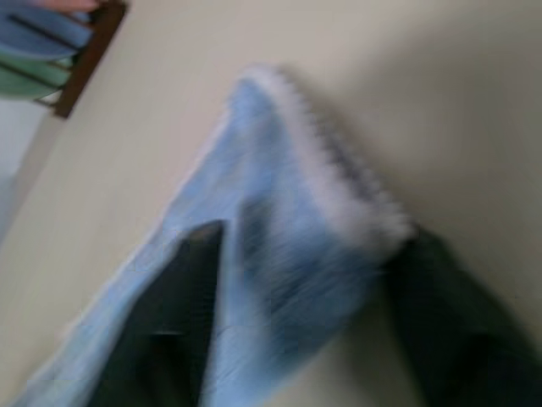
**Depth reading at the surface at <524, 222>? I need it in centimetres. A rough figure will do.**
7 cm

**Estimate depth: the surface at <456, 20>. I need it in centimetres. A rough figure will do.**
10 cm

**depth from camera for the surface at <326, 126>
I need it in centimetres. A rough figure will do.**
11 cm

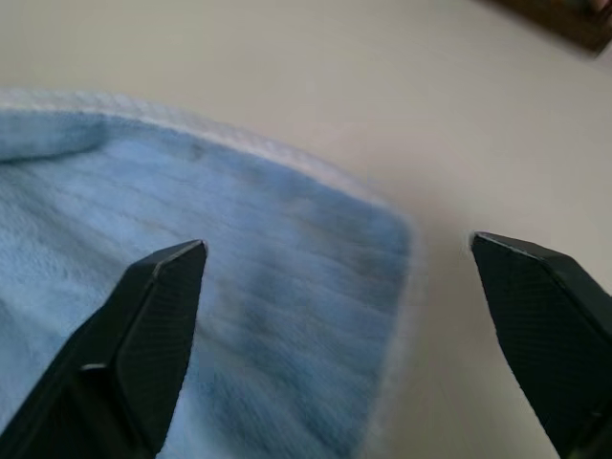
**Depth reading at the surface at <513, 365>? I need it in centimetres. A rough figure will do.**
8 cm

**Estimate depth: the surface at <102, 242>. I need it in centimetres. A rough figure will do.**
14 cm

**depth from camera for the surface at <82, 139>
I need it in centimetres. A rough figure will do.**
17 cm

